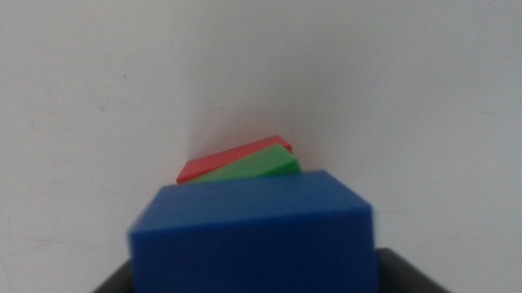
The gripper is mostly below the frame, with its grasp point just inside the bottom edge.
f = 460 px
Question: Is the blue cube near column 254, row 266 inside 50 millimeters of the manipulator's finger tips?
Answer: yep

